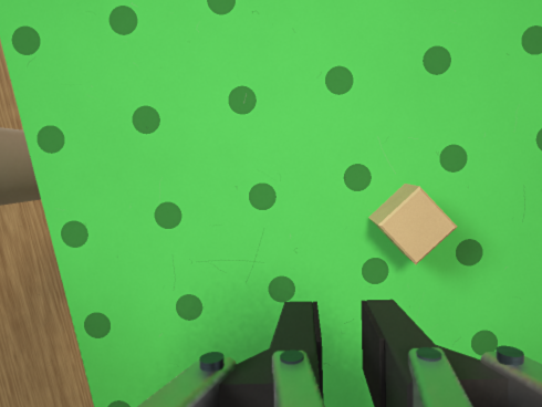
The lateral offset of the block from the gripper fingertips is 48 millimetres right.
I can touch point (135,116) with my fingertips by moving 112 millimetres left, 83 millimetres up and 117 millimetres forward.
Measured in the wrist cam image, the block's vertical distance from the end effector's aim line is 23 millimetres up.
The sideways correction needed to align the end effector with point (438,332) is 75 millimetres right.
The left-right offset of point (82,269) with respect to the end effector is 149 millimetres left.
